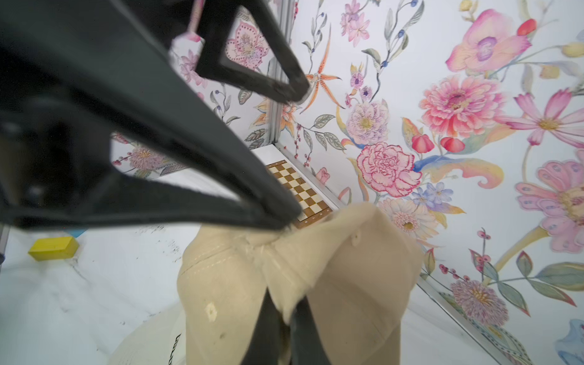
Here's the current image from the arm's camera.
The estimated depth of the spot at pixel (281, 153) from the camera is 82 cm.
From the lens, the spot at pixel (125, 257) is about 44 cm away.
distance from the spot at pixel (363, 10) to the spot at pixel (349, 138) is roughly 27 cm
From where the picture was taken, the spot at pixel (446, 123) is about 41 cm away.
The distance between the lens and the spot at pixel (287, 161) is 77 cm.
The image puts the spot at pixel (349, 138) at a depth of 59 cm.
